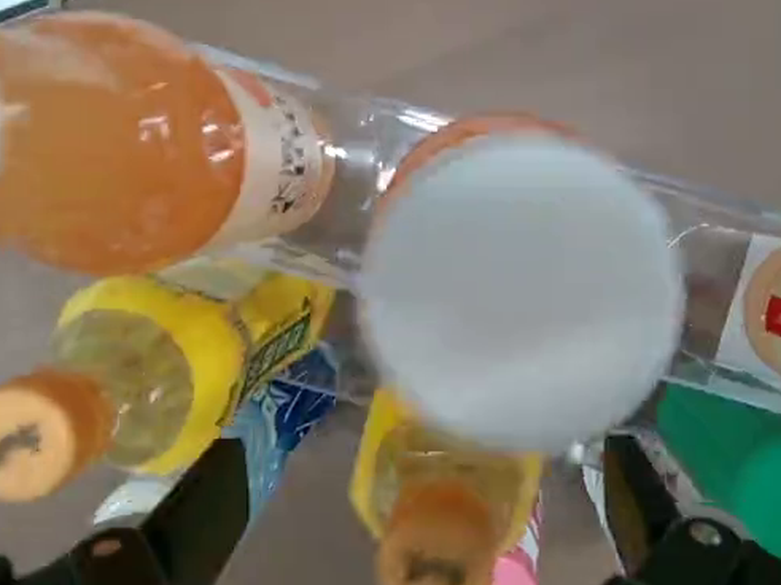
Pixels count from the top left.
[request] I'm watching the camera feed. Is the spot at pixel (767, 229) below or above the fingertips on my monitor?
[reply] above
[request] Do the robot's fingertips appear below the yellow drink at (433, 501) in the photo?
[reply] no
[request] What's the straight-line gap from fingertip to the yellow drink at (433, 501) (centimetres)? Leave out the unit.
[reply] 2.4
